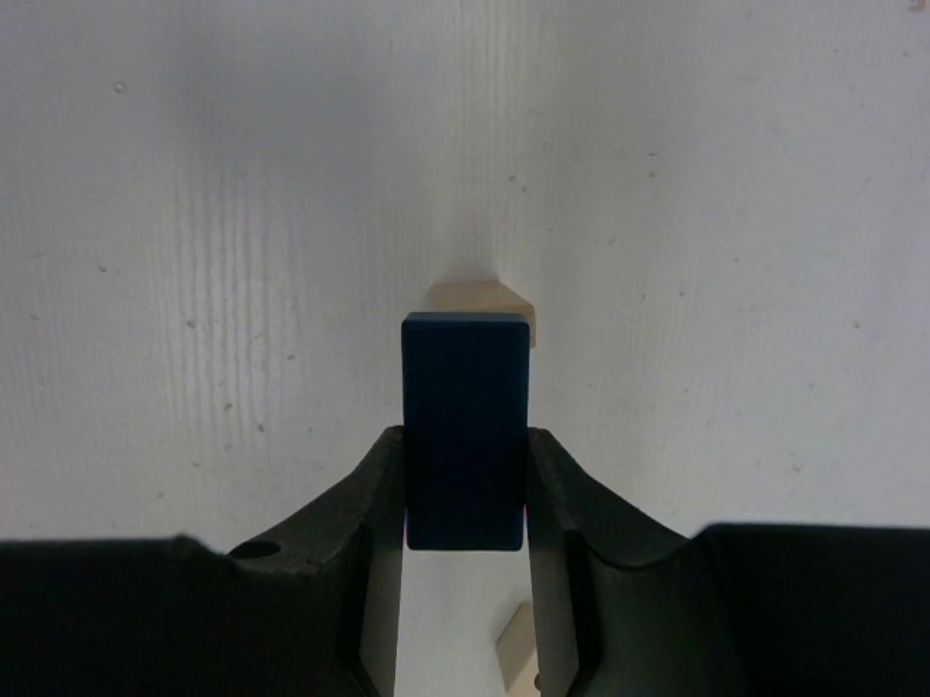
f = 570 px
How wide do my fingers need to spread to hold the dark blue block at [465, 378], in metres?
0.029m
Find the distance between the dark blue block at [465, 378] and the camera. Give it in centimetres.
13.1cm
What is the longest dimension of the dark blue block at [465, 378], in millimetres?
58mm
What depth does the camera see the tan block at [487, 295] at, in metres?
0.218m
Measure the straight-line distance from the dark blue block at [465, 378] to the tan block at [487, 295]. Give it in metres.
0.092m
